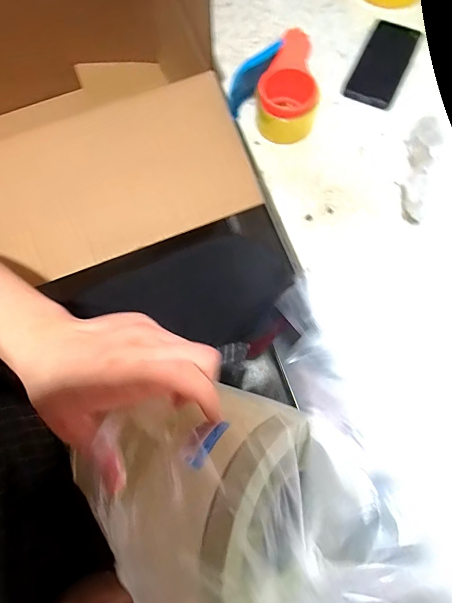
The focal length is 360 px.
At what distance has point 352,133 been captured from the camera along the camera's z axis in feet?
1.72

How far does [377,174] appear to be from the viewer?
0.51 meters

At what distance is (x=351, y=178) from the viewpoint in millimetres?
507

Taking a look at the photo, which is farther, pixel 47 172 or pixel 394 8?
pixel 394 8

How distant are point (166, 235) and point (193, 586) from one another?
0.40 meters

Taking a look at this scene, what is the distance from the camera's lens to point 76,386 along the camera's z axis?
0.23m

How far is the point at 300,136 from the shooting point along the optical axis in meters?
0.53

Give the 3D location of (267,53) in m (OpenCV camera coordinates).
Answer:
(0.059, -0.348, 0.503)

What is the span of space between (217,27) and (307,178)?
329 mm

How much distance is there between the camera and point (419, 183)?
0.45 m

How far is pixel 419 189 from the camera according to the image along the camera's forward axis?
1.494ft

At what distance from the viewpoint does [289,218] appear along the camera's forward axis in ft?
1.62

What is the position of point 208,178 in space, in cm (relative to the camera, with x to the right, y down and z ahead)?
(-2.6, -17.6, 51.3)

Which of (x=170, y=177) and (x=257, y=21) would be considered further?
(x=257, y=21)

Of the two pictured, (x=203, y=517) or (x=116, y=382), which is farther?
(x=116, y=382)

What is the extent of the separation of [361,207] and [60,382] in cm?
43.6

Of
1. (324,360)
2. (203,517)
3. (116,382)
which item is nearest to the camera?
(203,517)

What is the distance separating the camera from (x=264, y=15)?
60.1cm

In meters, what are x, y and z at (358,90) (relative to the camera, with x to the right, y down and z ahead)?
(0.205, -0.328, 0.557)

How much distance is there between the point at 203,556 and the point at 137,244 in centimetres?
39.3

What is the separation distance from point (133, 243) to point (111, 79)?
2.271 ft

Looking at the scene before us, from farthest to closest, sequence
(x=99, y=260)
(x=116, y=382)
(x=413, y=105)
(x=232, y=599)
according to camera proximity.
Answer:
(x=413, y=105)
(x=99, y=260)
(x=116, y=382)
(x=232, y=599)

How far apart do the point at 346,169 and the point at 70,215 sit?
396mm
